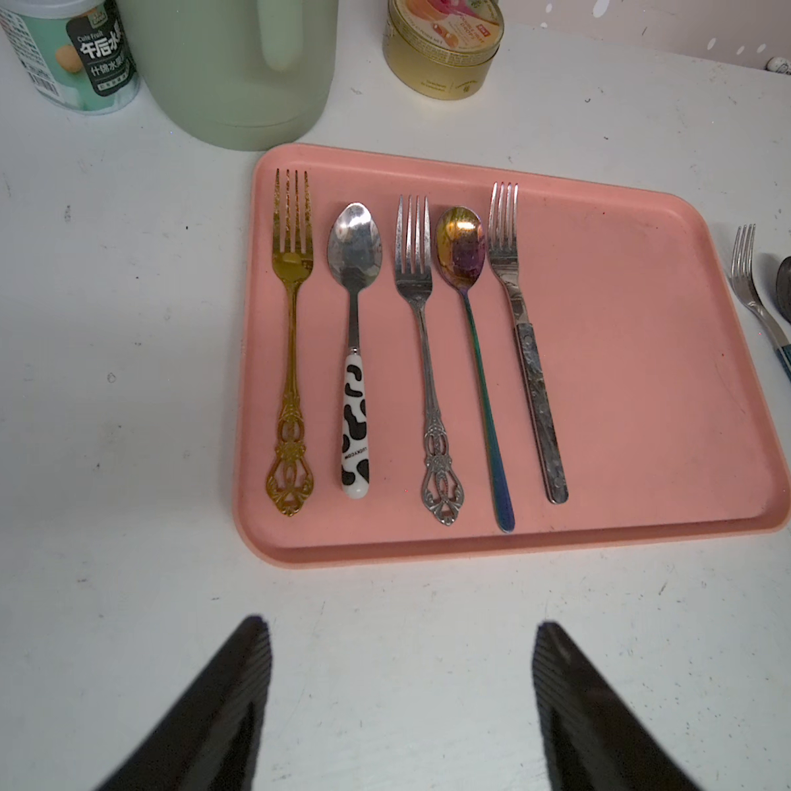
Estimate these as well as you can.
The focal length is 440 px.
tool tip to the spoon at pixel (354, 254) along axis:
24 centimetres
remaining stroke from fingertips to the silver fork at pixel (441, 487):
15 centimetres
depth reading for the gold fork at pixel (288, 484):
25 centimetres
claw alignment to the spoon at pixel (354, 254):
3 centimetres left / 3 centimetres up
the pink tray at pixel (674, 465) from gripper fingertips:
29 centimetres
